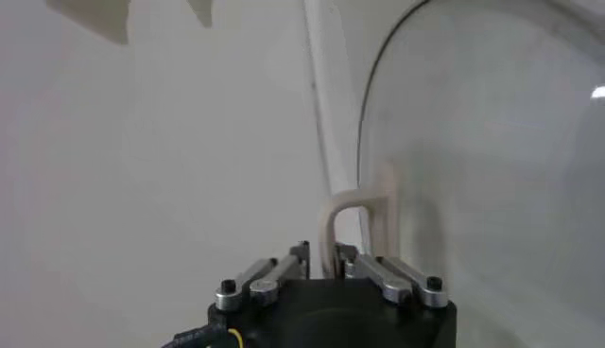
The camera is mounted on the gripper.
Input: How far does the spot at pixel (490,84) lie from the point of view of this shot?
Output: 14 cm
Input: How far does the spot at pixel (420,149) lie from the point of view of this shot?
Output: 21 cm
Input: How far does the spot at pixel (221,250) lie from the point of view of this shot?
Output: 55 cm
